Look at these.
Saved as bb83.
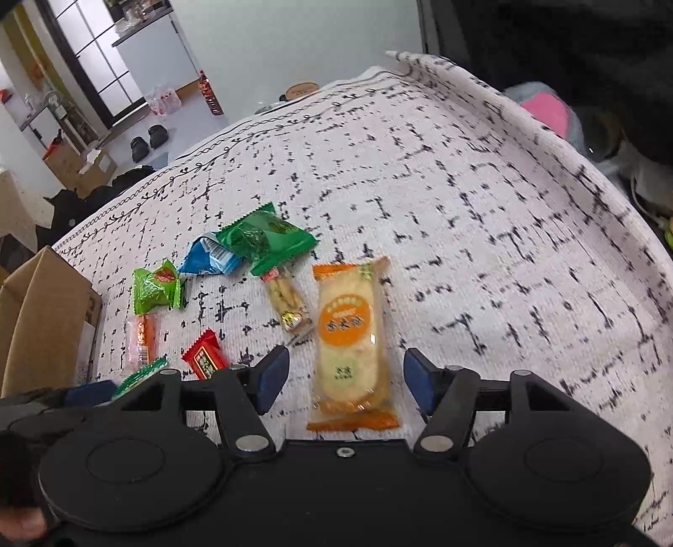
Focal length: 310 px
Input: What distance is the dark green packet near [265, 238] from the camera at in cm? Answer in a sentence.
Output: In camera coordinates, the dark green packet near [265, 238] has a depth of 20.8 centimeters.
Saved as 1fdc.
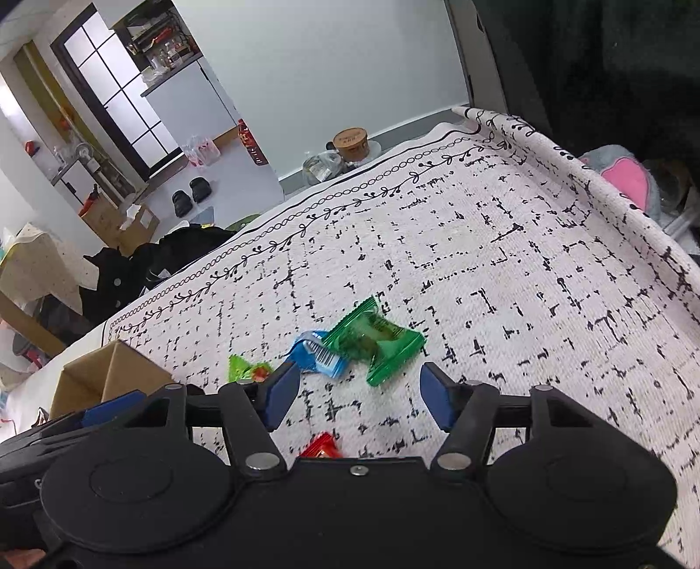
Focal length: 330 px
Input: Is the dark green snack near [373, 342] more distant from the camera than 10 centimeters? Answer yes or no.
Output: yes
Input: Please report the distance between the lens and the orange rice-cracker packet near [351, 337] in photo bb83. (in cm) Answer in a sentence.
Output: The photo places the orange rice-cracker packet near [351, 337] in photo bb83 at a depth of 13.8 centimeters.
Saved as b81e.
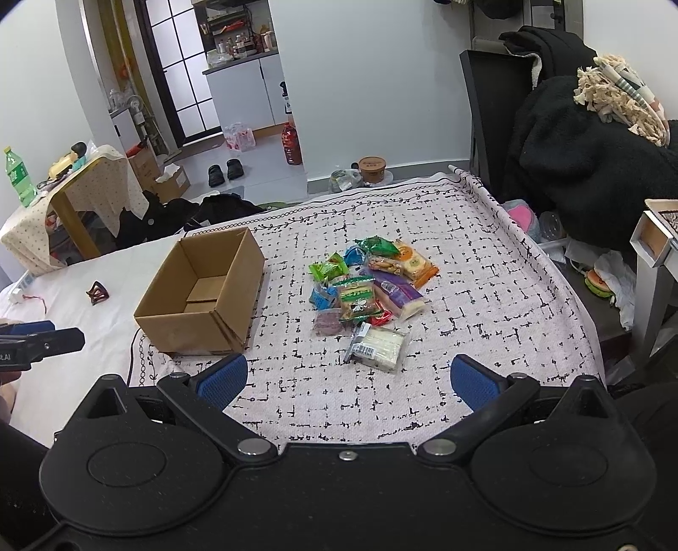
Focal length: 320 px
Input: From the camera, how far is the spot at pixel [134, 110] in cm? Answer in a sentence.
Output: The depth at the spot at pixel [134, 110] is 221.4 centimeters.
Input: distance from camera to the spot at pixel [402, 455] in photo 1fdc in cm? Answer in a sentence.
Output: The range from the camera to the spot at pixel [402, 455] in photo 1fdc is 19.5 centimeters.
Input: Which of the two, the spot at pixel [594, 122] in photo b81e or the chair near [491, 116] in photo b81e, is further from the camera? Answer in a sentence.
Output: As for the spot at pixel [594, 122] in photo b81e and the chair near [491, 116] in photo b81e, the farther away is the chair near [491, 116] in photo b81e.
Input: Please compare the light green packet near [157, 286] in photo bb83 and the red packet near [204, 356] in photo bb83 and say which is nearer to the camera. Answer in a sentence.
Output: For the light green packet near [157, 286] in photo bb83 versus the red packet near [204, 356] in photo bb83, closer to the camera is the red packet.
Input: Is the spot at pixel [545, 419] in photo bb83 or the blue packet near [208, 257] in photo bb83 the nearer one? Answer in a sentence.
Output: In the comparison between the spot at pixel [545, 419] in photo bb83 and the blue packet near [208, 257] in photo bb83, the closer to the camera is the spot at pixel [545, 419] in photo bb83.
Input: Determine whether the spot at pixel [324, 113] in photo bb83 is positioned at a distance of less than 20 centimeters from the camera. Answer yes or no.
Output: no
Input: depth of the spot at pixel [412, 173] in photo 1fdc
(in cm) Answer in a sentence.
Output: The camera sees the spot at pixel [412, 173] in photo 1fdc at a depth of 34.6 centimeters.
